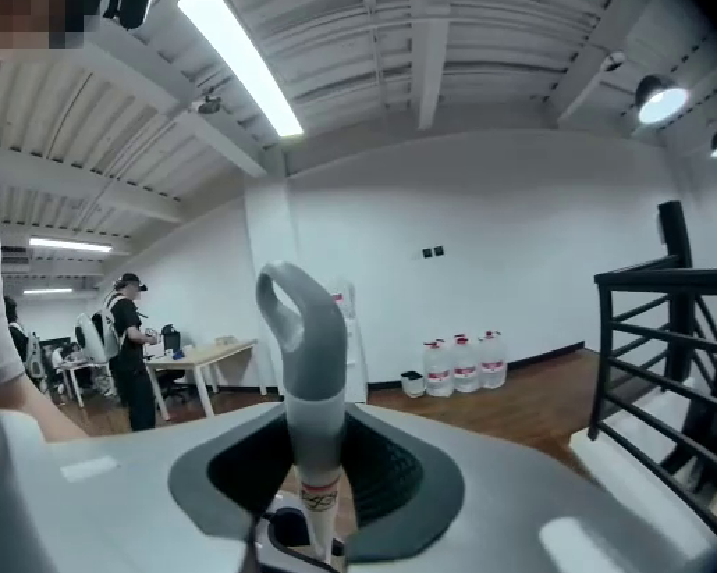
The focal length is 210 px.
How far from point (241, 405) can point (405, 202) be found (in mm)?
3019

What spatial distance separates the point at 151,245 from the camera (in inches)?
101.49

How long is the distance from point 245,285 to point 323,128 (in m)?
2.129

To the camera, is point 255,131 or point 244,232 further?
point 244,232

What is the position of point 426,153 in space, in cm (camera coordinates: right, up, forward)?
(78.8, 145.8, 213.8)

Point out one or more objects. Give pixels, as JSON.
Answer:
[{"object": "grey looped plastic handle", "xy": [311, 365]}]

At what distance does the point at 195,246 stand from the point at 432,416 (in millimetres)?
3518

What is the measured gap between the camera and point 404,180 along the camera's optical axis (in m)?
2.186

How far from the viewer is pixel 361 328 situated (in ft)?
7.431

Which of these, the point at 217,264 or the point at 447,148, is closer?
the point at 447,148

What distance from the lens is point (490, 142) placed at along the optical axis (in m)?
2.041

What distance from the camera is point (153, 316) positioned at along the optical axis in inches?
101.17

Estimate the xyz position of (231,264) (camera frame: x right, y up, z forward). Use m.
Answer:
(-1.611, 0.297, 2.396)

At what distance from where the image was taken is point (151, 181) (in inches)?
70.82

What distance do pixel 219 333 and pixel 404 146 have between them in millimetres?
3275

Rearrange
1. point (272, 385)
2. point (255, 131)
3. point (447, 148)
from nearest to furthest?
point (255, 131), point (447, 148), point (272, 385)

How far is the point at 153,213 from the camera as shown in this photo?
2009mm

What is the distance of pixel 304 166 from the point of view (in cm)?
227.6
